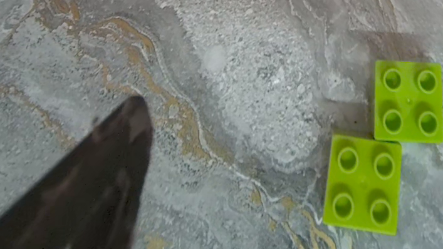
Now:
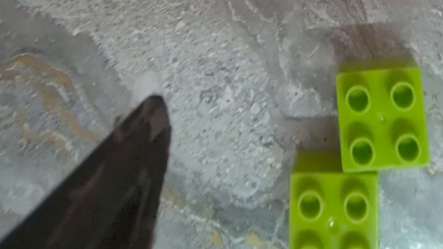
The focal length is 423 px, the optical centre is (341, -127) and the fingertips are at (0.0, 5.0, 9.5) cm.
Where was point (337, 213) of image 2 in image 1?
[368, 171]
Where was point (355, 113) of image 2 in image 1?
[390, 90]
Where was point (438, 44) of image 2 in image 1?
out of view
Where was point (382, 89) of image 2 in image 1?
[411, 75]
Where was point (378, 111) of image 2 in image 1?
[406, 92]
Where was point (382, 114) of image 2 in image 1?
[409, 96]
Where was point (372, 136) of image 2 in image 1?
[401, 111]
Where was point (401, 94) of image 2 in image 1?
[426, 81]
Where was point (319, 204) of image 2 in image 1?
[355, 159]
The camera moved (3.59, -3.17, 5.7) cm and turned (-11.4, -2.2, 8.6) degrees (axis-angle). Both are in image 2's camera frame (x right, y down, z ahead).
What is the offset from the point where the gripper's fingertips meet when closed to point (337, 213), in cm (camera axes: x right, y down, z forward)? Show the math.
Match in image 1: (368, 171)
Lens distortion: small
Corrected for the turn = (368, 171) rotated by (11.4, 2.2, -8.6) degrees = (415, 53)
Shift in y = 53 - 213 = -160 px
Pixels from centre = 53 - (-127) = 180 px
Depth = (focal length * move down - pixels from centre * move ahead) / shift = (423 * (-3.17) - 180 * 5.7) / (-160) = (-1340.91 - 1026) / (-160) = -2366.91 / (-160) = 14.8 cm
Right of the camera ≈ -0.1 cm
Down from the camera ≈ 11.2 cm
Offset = (right, down, depth) - fingertips = (-0.1, 11.2, 14.8) - (0.0, 5.0, 9.5) = (-0.1, 6.2, 5.3) cm
Between the fingers? no
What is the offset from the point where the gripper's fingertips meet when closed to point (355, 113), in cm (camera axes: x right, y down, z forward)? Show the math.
Match in image 1: (390, 90)
Lens distortion: small
Corrected for the turn = (390, 90) rotated by (11.4, 2.2, -8.6) degrees = (426, -16)
Shift in y = -16 - 113 = -129 px
Pixels from centre = -16 - (-127) = 111 px
Depth = (focal length * move down - pixels from centre * move ahead) / shift = (423 * (-3.17) - 111 * 5.7) / (-129) = (-1340.91 - 632.7) / (-129) = -1973.61 / (-129) = 15.3 cm
Right of the camera ≈ 0.5 cm
Down from the camera ≈ 8.1 cm
Offset = (right, down, depth) - fingertips = (0.5, 8.1, 15.3) - (0.0, 5.0, 9.5) = (0.5, 3.1, 5.8) cm
Between the fingers? no
